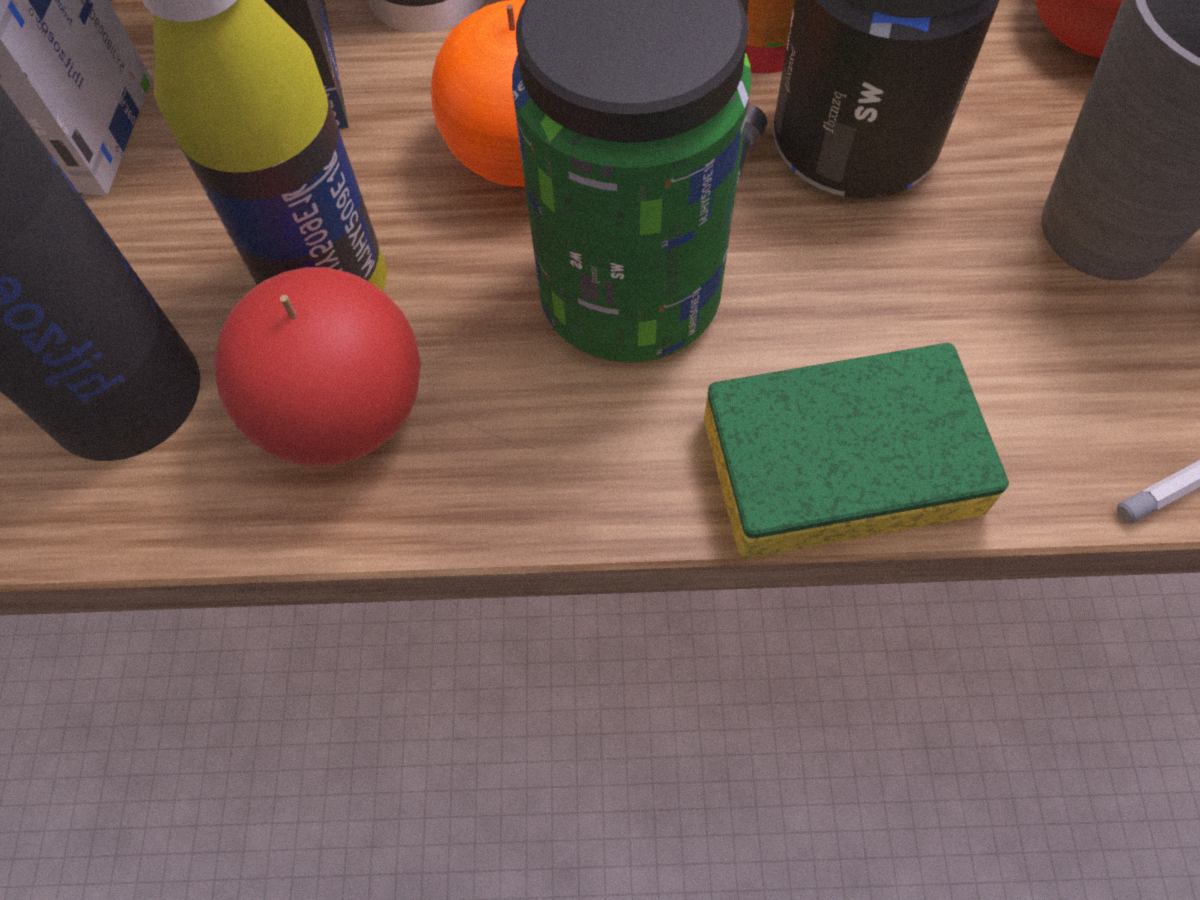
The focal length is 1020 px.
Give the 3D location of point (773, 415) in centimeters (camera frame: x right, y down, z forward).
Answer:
(6.1, -1.2, 35.6)

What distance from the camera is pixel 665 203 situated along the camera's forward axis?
310 millimetres

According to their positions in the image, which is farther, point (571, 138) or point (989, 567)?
point (989, 567)

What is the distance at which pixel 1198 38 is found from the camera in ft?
1.211

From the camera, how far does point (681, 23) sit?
29.2cm

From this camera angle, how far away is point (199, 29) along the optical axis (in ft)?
0.950

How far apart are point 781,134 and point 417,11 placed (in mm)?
180

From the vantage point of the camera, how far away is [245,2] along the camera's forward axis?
29.5cm

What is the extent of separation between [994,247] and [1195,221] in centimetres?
7.2

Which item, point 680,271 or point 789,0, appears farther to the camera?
point 789,0

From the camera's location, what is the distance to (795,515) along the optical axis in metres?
0.339

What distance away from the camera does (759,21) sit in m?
0.439

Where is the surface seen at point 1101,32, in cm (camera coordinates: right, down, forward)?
(21.1, -17.6, 42.9)

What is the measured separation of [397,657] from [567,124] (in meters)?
0.785

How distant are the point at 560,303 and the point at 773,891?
2.295 feet

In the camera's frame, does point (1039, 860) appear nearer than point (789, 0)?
No

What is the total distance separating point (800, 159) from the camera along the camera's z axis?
0.421 m
